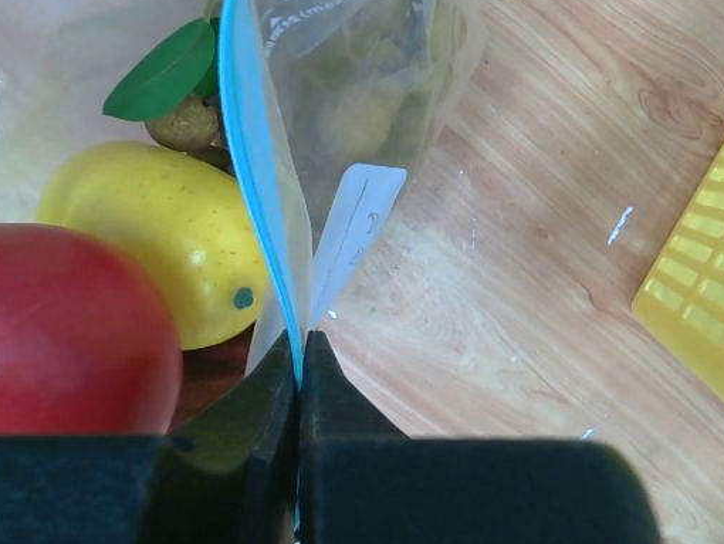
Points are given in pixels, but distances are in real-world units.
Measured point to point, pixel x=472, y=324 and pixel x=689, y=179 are 0.157 meters apart.
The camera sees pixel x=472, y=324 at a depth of 0.362 meters.
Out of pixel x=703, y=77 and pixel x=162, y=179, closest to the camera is pixel x=162, y=179.
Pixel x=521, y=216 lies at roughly 0.347 meters from the camera.
